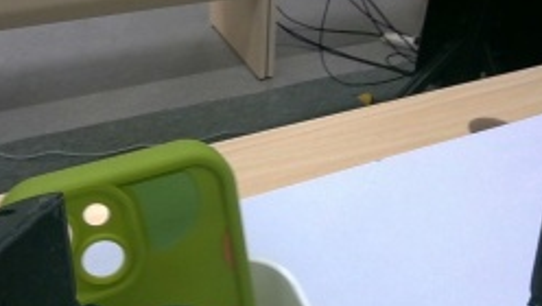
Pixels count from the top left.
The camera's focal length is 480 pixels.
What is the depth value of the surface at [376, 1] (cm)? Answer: The surface at [376, 1] sits about 242.1 cm away.
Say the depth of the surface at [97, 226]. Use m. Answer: 0.144 m.
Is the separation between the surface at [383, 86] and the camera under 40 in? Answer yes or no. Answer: no
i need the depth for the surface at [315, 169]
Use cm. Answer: Roughly 40.6 cm.
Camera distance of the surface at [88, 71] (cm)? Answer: I'd say 192.1 cm.
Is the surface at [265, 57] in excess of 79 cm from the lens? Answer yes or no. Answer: yes
